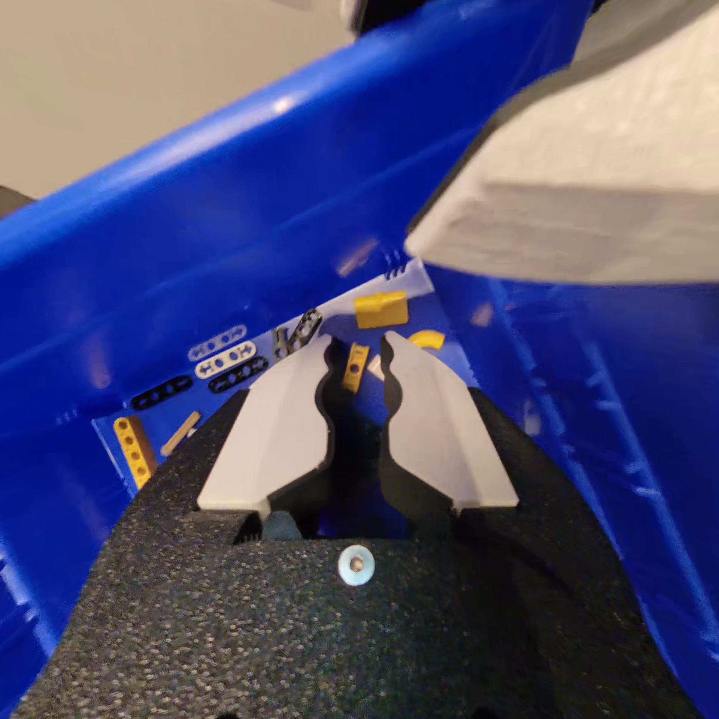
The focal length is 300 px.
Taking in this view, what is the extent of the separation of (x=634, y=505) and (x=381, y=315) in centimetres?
10.4

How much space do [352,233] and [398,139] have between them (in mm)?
32

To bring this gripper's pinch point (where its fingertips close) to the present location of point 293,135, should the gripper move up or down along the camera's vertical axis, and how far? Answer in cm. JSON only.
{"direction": "up", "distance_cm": 2.6}

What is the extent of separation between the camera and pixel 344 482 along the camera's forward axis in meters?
0.147

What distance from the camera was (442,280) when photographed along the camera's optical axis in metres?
0.129

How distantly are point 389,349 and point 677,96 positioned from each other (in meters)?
0.097

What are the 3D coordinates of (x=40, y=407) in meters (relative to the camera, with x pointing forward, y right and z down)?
(0.108, -0.114, 0.017)

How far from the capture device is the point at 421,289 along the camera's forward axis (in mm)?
141

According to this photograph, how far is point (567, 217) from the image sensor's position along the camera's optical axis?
0.093 feet

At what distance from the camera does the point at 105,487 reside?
0.465 ft

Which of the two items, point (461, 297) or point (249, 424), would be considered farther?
point (461, 297)

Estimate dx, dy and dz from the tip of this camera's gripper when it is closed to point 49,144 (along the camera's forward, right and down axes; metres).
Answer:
(0.003, -0.151, -0.095)

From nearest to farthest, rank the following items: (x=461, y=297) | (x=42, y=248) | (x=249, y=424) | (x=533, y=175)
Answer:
(x=533, y=175)
(x=42, y=248)
(x=249, y=424)
(x=461, y=297)

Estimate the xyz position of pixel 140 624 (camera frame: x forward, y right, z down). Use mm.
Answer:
(43, -31, 38)

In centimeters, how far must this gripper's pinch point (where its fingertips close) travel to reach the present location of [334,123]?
9.9

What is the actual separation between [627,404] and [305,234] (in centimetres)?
8.6

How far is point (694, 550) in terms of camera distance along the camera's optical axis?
2.75 inches

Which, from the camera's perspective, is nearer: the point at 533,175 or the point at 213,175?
the point at 533,175

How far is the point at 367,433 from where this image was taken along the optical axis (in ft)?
0.474

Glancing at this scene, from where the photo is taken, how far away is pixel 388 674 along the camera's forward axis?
0.128 feet

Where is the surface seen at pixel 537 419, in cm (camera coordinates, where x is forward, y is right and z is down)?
(10.7, 6.3, 2.1)

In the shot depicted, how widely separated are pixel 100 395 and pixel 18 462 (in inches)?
1.43

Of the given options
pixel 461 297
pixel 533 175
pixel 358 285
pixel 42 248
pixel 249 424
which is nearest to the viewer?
pixel 533 175

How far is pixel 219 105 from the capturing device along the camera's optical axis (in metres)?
0.145

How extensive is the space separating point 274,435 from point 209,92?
0.557 ft

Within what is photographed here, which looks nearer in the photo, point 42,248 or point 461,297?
point 42,248

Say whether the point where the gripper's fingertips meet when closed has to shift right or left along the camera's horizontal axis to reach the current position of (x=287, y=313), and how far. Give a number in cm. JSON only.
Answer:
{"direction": "left", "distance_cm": 3.1}
